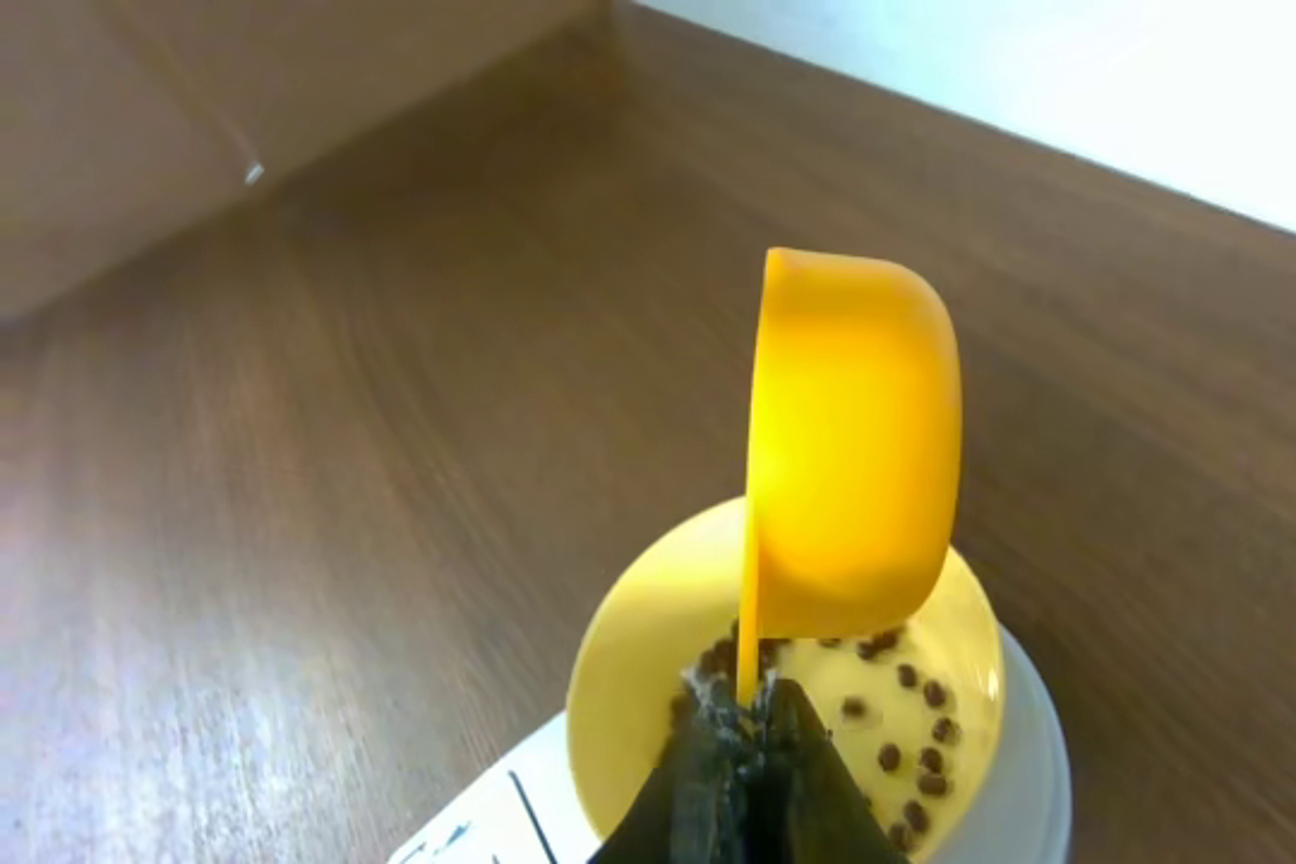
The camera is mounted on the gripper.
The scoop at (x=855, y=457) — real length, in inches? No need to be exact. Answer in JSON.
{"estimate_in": 2}
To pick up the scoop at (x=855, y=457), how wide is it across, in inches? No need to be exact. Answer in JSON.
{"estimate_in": 1}
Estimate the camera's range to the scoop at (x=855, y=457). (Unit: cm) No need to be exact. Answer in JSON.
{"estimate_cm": 10}
